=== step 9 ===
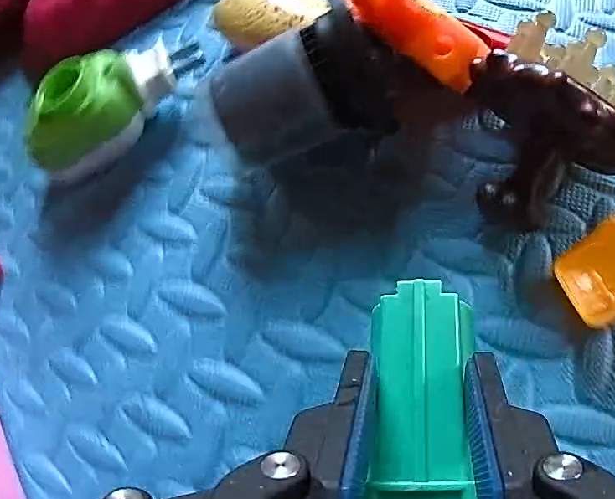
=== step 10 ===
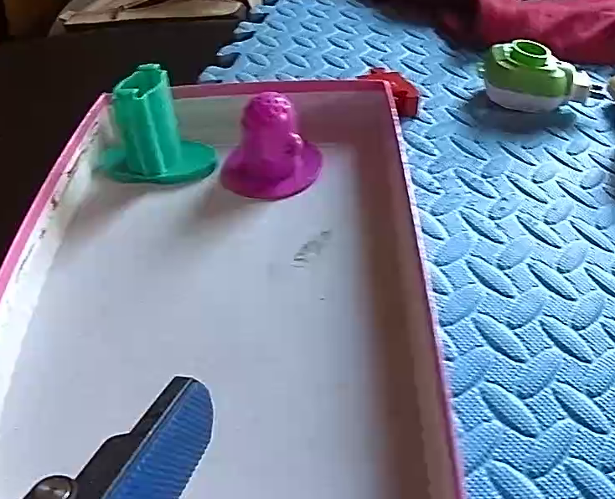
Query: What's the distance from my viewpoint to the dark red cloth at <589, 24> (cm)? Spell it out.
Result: Thirty-nine centimetres.
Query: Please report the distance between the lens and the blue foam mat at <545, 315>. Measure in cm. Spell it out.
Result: Twenty-two centimetres.
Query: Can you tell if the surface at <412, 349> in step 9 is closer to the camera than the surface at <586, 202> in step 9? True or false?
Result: True.
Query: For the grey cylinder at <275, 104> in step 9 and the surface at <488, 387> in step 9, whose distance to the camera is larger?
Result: The grey cylinder at <275, 104> in step 9.
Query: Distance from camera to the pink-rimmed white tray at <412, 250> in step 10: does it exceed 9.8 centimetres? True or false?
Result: True.
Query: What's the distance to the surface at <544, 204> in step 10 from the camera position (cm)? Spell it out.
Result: Twenty-seven centimetres.
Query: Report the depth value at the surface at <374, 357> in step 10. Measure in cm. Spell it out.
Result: Twenty-one centimetres.
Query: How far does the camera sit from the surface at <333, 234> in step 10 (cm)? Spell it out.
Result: Twenty-five centimetres.
